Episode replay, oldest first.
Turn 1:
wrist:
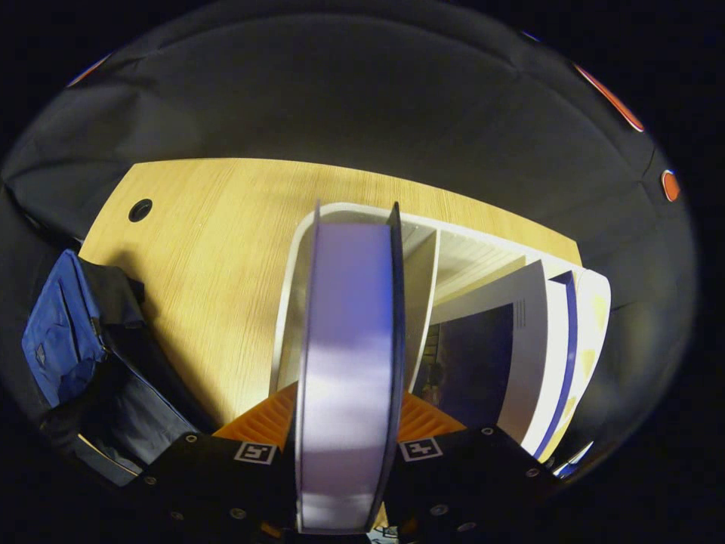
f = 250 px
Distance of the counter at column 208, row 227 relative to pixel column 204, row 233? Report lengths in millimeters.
Straight line: 14 mm.
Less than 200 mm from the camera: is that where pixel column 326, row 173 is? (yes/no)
no
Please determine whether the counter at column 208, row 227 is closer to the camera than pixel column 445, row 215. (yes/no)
yes
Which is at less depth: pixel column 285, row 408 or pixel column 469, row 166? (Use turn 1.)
pixel column 285, row 408
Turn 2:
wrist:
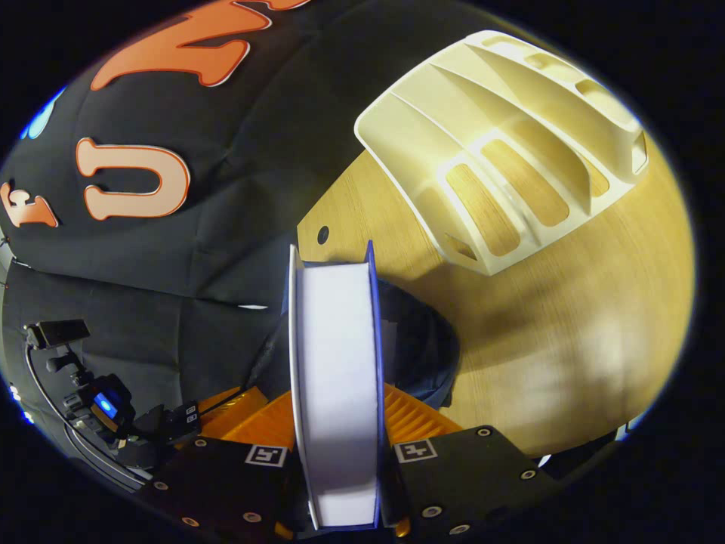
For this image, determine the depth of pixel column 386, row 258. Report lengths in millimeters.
470 mm from the camera.
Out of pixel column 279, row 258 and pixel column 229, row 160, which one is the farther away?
Farther: pixel column 279, row 258
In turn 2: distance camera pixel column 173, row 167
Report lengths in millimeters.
Around 331 mm.
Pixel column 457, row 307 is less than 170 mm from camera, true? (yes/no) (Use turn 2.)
no
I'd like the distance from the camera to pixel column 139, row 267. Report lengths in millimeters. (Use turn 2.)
Approximately 502 mm.
